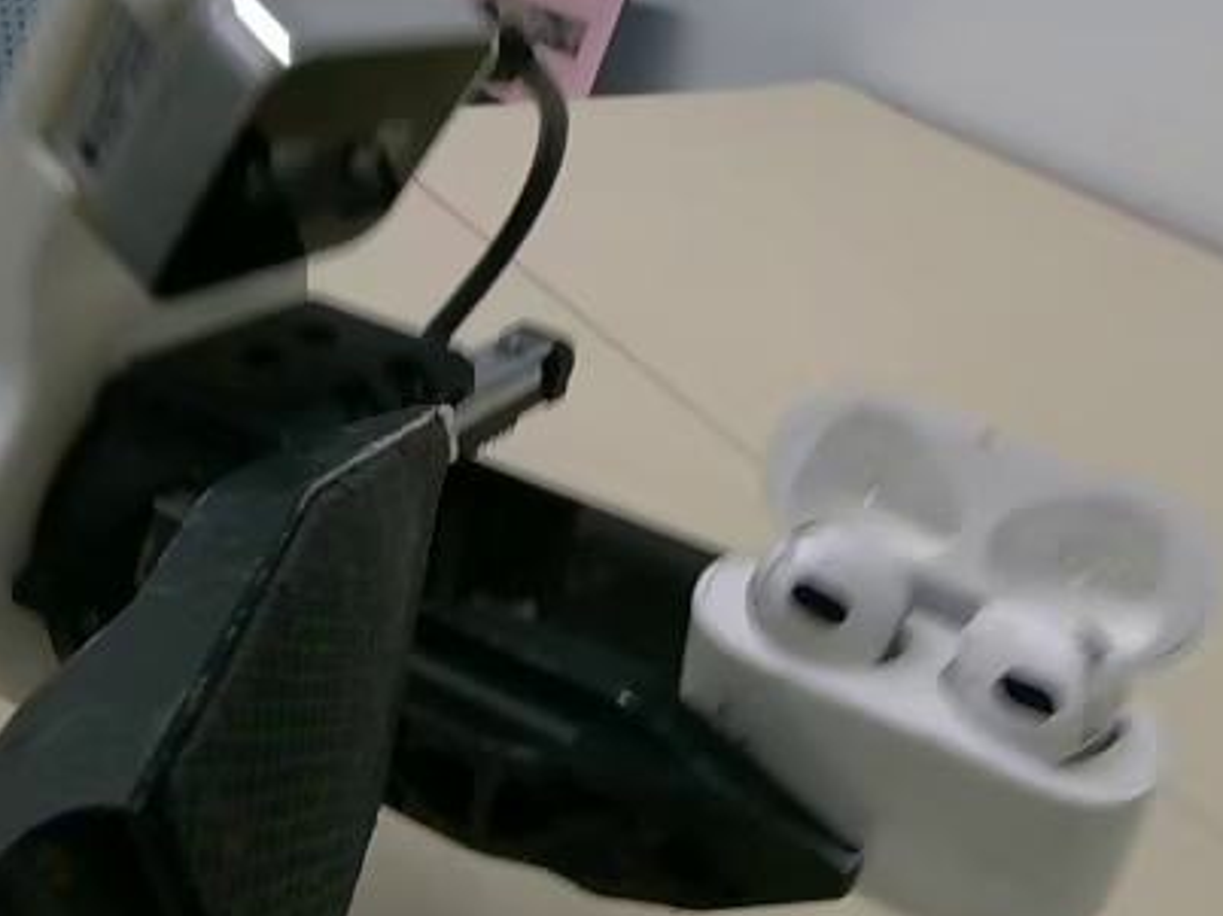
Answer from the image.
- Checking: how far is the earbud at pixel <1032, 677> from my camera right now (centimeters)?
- about 11.3 centimeters
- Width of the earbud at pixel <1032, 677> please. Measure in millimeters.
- about 16 millimeters
